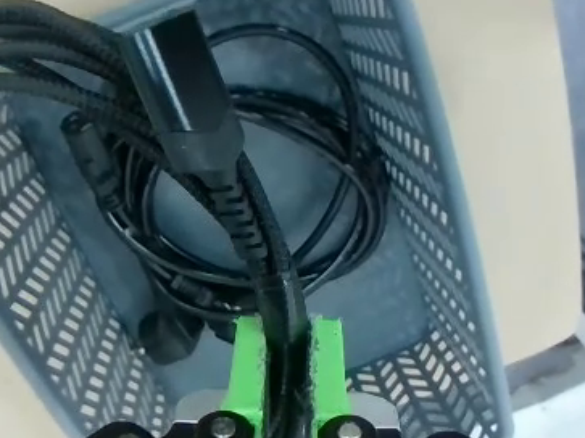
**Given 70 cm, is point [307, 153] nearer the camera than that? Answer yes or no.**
yes

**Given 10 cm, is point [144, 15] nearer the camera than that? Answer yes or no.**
no

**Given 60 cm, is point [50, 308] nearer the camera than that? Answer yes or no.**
yes

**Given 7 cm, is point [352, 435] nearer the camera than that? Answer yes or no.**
no

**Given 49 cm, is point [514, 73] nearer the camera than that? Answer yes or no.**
yes

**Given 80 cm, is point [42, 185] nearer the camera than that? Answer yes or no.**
yes

